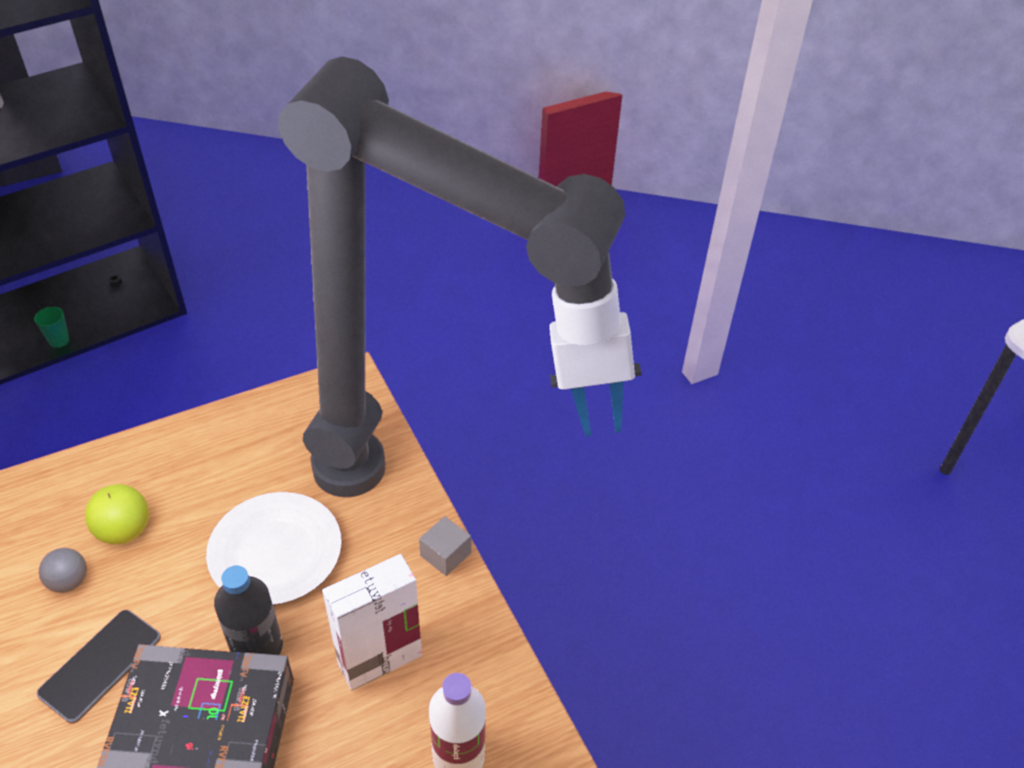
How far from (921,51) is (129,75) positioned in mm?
2345

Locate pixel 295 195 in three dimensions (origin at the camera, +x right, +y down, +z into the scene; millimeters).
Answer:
(-654, -570, 3167)

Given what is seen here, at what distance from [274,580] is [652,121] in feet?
6.837

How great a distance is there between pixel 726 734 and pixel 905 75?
177.3 centimetres

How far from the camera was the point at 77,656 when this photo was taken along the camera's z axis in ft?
4.172

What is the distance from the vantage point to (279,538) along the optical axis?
139.8 cm

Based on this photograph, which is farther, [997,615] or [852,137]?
[852,137]

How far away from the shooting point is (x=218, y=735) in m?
1.156

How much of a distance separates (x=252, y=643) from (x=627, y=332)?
56.9 cm

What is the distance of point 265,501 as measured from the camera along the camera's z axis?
56.02 inches

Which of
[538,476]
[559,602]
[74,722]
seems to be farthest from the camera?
[538,476]

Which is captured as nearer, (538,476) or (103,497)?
(103,497)

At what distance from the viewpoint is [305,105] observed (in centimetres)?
98.1

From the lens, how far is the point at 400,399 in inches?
103.53

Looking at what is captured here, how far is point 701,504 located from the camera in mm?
2437

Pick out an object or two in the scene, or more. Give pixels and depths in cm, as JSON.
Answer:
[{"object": "ball", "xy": [62, 570], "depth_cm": 130.2}, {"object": "block", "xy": [445, 545], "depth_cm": 135.1}]

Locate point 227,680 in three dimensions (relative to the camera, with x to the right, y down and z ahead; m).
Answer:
(-0.326, 0.339, 1.199)

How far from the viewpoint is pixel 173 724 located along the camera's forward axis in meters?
1.163
